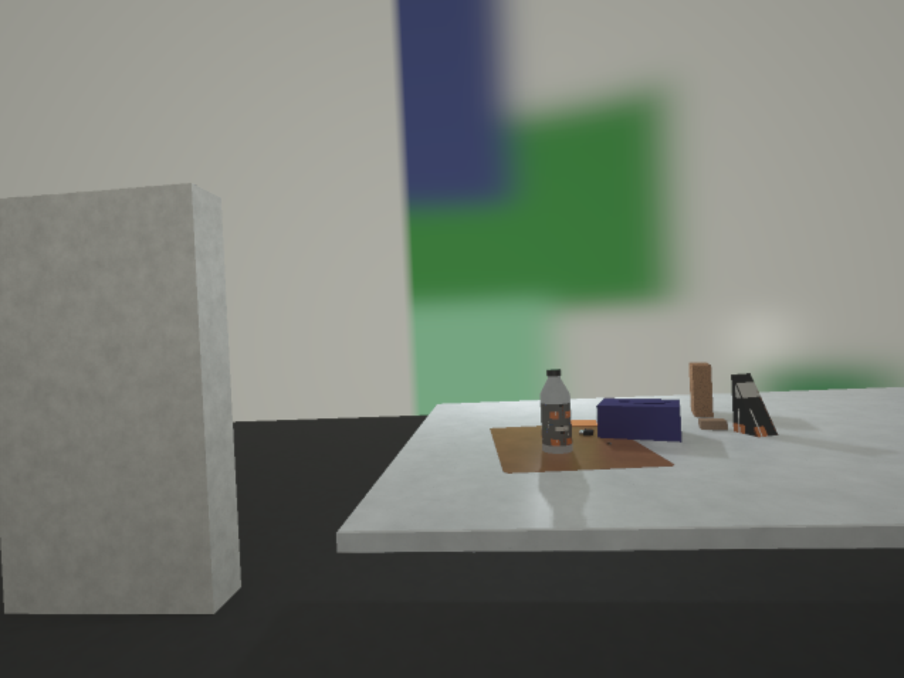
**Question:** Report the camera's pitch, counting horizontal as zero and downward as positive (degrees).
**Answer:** Approximately 0 degrees

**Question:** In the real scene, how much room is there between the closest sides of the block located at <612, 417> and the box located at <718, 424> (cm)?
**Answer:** Approximately 5 cm

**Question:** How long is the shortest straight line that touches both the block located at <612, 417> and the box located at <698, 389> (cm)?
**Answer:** Approximately 18 cm

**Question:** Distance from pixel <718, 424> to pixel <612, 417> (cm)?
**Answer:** Approximately 26 cm

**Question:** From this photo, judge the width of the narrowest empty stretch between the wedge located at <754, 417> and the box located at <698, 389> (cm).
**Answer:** Approximately 15 cm

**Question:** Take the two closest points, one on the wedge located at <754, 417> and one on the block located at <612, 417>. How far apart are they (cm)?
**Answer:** Approximately 11 cm

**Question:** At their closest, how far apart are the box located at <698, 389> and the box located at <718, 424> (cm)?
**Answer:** Approximately 13 cm

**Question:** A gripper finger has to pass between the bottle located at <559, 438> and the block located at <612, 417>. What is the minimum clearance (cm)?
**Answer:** Approximately 11 cm

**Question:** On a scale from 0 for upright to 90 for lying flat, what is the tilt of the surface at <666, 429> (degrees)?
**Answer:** Approximately 0 degrees

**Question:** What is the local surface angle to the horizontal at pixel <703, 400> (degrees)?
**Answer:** Approximately 90 degrees

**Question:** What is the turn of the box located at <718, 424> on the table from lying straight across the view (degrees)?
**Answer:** Approximately 19 degrees

